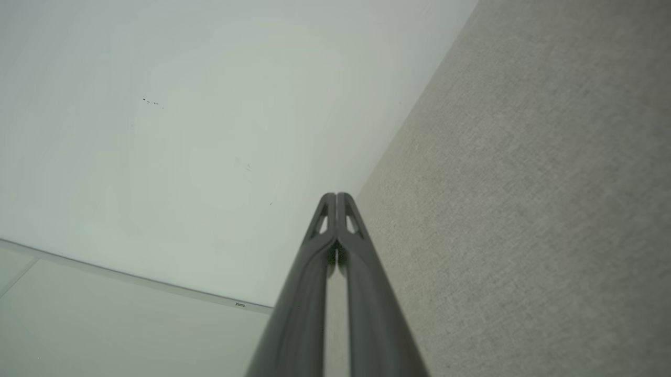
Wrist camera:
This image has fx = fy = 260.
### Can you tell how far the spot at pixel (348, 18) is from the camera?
About 48.6 cm

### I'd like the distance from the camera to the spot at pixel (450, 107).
About 28.4 cm

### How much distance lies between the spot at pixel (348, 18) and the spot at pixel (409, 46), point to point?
About 13.1 cm

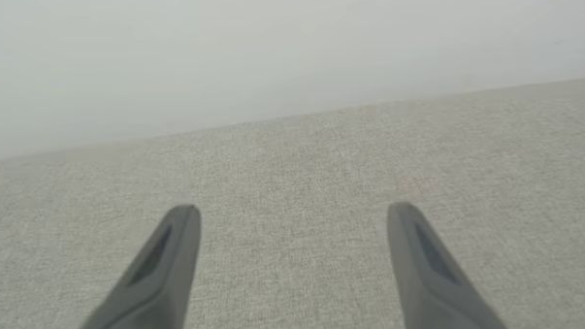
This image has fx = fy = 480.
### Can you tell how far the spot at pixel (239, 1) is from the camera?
About 52.1 cm

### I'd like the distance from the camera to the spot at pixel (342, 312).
About 21.0 cm

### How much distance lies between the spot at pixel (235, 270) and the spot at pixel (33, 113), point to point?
About 45.0 cm

